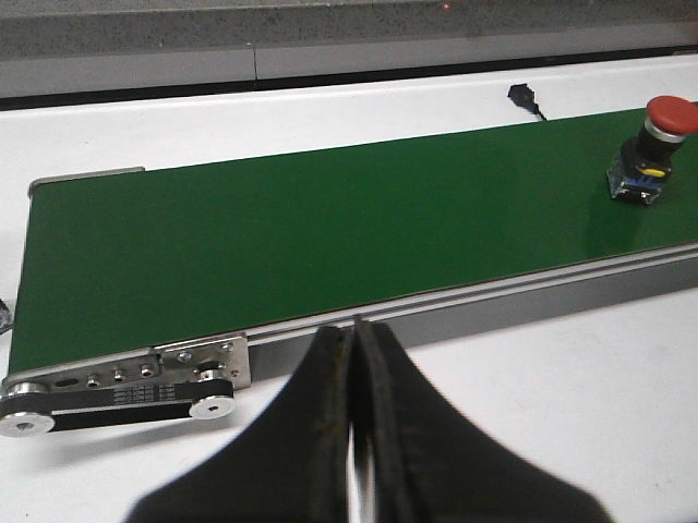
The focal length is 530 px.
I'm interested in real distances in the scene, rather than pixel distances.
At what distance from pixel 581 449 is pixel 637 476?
36 millimetres

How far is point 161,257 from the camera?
0.348m

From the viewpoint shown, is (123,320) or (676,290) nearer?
(123,320)

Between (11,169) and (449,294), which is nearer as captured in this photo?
(449,294)

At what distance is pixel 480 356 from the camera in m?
0.393

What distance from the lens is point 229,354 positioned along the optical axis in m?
0.326

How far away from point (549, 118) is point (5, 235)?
53.3 cm

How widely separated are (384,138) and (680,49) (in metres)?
0.442

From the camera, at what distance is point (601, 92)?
0.624m

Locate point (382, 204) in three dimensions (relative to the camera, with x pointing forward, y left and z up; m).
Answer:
(0.391, -0.024, 0.024)

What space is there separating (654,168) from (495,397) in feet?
0.641

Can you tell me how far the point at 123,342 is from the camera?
0.307 metres

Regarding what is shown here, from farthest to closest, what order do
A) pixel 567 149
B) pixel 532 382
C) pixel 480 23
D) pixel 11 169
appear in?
1. pixel 480 23
2. pixel 11 169
3. pixel 567 149
4. pixel 532 382

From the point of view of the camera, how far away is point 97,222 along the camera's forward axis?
1.189 feet

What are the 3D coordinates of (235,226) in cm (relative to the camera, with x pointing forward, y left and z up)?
(36.9, 7.9, 0.8)

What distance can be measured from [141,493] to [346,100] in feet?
1.363

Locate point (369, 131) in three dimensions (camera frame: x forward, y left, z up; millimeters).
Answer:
(551, -20, 109)

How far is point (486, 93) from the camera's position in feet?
1.994

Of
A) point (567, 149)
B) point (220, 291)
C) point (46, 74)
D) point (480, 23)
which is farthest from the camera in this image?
point (480, 23)

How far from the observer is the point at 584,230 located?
0.387 metres

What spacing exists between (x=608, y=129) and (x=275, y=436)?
18.55 inches

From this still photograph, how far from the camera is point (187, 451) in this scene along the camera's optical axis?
0.338 meters

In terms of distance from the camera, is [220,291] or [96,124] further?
[96,124]
